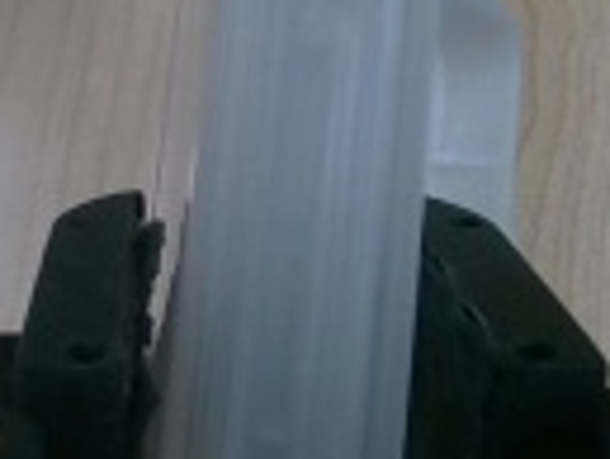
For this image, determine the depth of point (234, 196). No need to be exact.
About 0.07m.
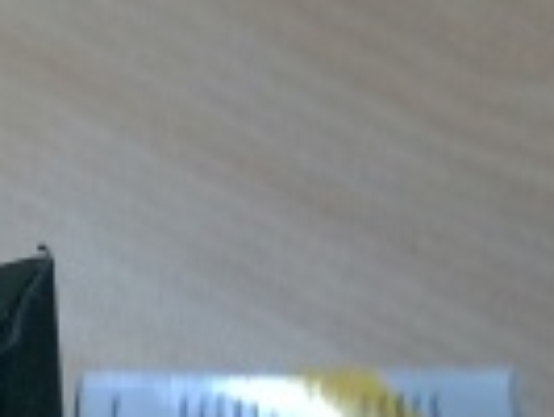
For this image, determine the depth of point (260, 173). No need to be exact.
About 0.19m.
